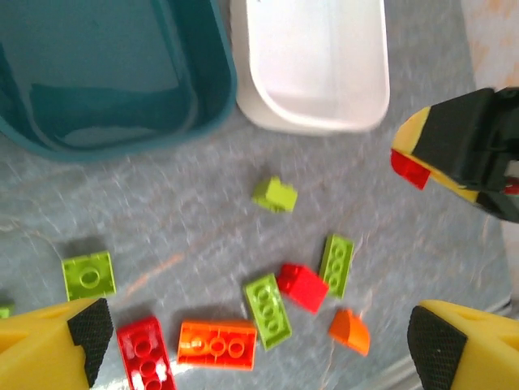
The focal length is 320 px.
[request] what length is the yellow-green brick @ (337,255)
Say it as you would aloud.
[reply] six centimetres
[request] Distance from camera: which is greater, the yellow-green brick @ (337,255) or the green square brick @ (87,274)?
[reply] the yellow-green brick
